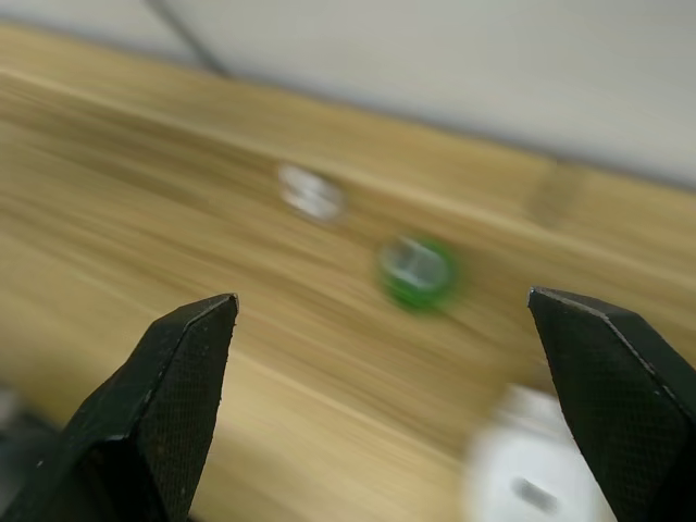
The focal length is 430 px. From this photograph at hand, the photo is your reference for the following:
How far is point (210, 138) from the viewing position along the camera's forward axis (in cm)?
32.6

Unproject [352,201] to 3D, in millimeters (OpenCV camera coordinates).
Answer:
(2, -42, 297)

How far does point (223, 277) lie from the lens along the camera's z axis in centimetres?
29.8

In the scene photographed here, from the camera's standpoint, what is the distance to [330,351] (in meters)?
0.28

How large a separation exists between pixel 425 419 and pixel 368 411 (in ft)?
0.12

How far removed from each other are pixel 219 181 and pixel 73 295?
5.55 inches

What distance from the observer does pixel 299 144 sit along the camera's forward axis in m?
0.31

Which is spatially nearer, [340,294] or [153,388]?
[153,388]

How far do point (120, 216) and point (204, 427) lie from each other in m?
0.29

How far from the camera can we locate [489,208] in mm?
278

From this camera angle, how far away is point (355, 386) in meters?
0.27

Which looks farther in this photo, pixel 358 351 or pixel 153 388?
pixel 358 351

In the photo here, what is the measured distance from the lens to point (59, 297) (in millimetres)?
318

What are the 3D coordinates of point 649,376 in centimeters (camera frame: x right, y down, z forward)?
(4.5, 1.7, 6.3)

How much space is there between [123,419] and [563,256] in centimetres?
26.4

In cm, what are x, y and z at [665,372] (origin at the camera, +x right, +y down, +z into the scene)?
(4.7, 1.6, 6.3)

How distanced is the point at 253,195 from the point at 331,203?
60 mm

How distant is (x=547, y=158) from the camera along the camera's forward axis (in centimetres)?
27.9

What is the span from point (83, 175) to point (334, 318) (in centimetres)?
24.1

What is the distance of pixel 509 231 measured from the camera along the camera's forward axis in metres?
0.27

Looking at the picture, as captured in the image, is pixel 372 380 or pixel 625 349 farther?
pixel 372 380
